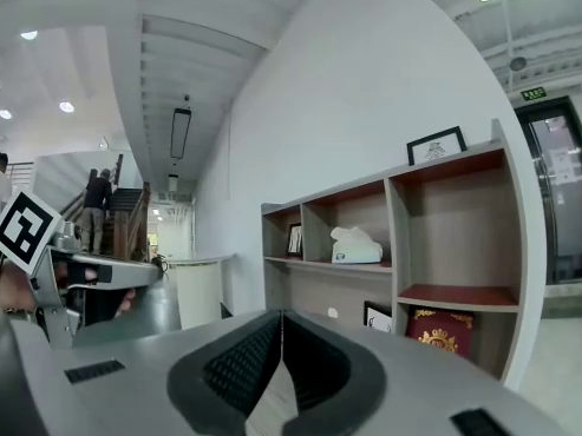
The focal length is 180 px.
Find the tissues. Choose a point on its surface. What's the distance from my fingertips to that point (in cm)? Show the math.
Where the fingertips would meet: at (275, 310), depth ≈ 10.7 cm
Tissues: at (357, 245), depth ≈ 45.7 cm
Forward = object depth − fingertip depth = 45.7 − 10.7 = 35.0 cm
Right of the fingertips ≈ 19.8 cm
Down from the fingertips ≈ -0.3 cm
Straight-line distance = √(forward² + right² + down²) = √(35.0² + 19.8² + (-0.3)²) = 40.2 cm
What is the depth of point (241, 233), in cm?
141.3
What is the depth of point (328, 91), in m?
0.640
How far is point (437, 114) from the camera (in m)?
0.335
